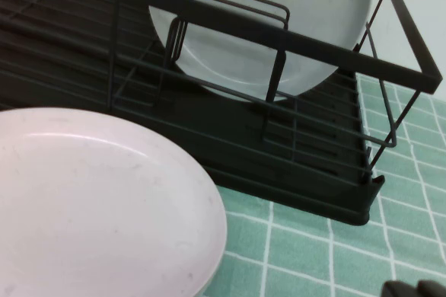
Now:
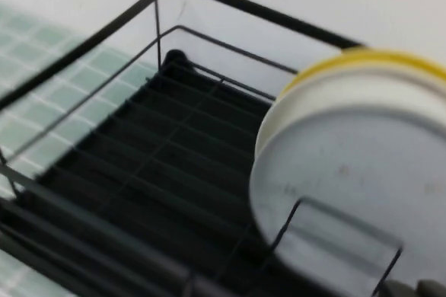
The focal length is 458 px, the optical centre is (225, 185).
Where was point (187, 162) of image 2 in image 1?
[71, 16]
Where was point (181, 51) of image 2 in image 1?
out of view
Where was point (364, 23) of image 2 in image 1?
out of view
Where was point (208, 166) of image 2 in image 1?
[93, 20]
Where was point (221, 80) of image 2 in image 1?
out of view
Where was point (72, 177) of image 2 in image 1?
out of view
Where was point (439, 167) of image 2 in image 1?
out of view
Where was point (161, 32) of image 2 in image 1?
out of view
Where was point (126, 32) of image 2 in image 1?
out of view
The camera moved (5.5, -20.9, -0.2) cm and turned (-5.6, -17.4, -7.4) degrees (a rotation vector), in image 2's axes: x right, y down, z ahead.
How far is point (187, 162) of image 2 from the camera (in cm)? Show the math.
In image 1: (71, 16)
Lens distortion: small
With the camera's turn undone = (71, 16) rotated by (5.6, 17.4, 7.4) degrees = (237, -37)
Disparity in y = -37 − 162 = -199 px
Pixels from centre = -37 − 185 = -222 px
Depth = (focal length × move down − pixels from centre × move ahead) ÷ disparity = (458 × (-20.9) − (-222) × (-0.2)) ÷ (-199) = (-9572.2 − 44.4) ÷ (-199) = -9616.6 ÷ (-199) = 48.3 cm
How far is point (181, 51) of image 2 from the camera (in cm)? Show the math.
In image 1: out of view, so can't triangulate
Estimated depth ≈ 58.9 cm
